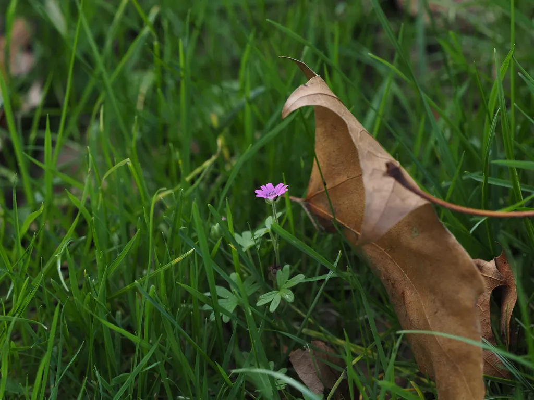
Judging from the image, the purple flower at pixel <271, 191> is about 1.2 cm long.
